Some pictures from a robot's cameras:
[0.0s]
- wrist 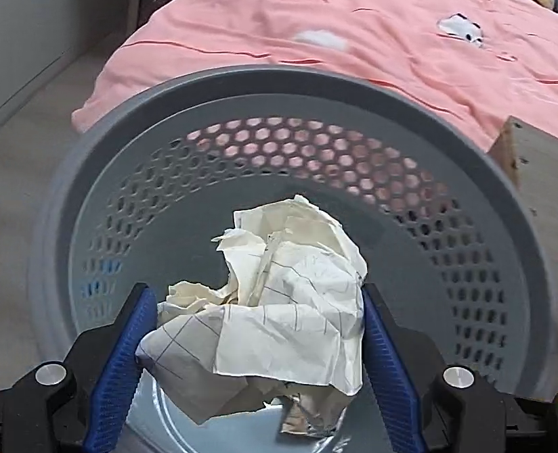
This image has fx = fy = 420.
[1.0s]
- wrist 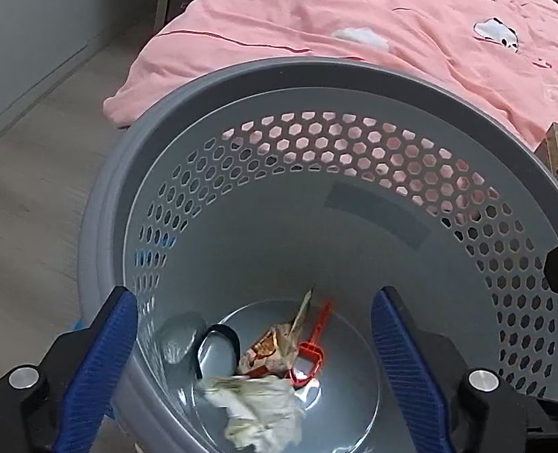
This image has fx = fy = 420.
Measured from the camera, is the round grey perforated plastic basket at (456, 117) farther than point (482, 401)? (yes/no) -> Yes
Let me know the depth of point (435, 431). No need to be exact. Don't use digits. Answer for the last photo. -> Seven centimetres
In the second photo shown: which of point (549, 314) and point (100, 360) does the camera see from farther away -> Point (549, 314)
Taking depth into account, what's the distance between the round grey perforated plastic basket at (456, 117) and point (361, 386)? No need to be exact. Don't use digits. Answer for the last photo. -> Twenty-six centimetres
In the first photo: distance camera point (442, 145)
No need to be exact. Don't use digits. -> Twenty-five centimetres
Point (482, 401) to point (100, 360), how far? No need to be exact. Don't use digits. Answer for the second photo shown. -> Eight centimetres
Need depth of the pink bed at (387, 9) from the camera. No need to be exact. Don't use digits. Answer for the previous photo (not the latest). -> Sixty-two centimetres
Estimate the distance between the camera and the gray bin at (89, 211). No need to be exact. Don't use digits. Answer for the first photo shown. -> Nineteen centimetres
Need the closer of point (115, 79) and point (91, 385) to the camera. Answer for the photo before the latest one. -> Point (91, 385)
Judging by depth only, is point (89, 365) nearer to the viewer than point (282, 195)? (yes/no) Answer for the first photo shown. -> Yes
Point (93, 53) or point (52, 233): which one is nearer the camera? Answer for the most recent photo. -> Point (52, 233)
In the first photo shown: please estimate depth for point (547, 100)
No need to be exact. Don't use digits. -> Fifty-one centimetres
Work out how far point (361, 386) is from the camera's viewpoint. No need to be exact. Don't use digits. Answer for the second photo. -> Thirty-eight centimetres
